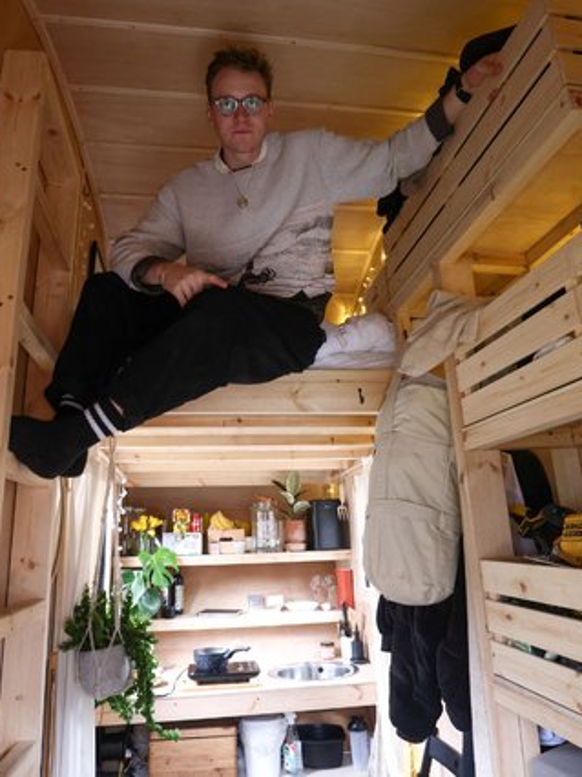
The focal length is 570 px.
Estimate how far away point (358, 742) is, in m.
3.873
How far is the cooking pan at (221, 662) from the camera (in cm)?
377.0
